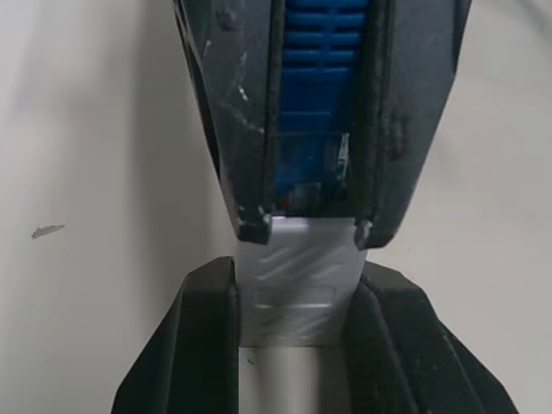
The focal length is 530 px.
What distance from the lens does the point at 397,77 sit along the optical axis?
0.06 meters

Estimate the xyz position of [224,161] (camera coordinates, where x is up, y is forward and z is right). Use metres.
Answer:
(0.005, 0.062, -0.006)

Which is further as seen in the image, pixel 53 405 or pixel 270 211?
pixel 53 405

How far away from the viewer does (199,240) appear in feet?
0.38

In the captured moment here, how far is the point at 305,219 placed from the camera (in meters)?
0.07

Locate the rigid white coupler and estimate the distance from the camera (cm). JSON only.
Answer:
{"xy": [291, 283], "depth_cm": 8.3}

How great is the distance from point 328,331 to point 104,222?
57 millimetres

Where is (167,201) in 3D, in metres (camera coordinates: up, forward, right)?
(0.001, 0.123, -0.026)

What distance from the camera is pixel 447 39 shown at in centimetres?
6.2

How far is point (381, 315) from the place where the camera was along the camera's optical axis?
2.91 inches

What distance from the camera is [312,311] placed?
0.09m

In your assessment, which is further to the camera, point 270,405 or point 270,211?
point 270,405

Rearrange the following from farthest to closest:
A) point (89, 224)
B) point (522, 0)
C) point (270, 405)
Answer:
point (522, 0) → point (89, 224) → point (270, 405)

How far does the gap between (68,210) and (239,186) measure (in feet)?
0.23

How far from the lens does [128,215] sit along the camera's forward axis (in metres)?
0.12

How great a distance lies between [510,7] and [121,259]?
0.577 ft

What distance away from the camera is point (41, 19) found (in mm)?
174
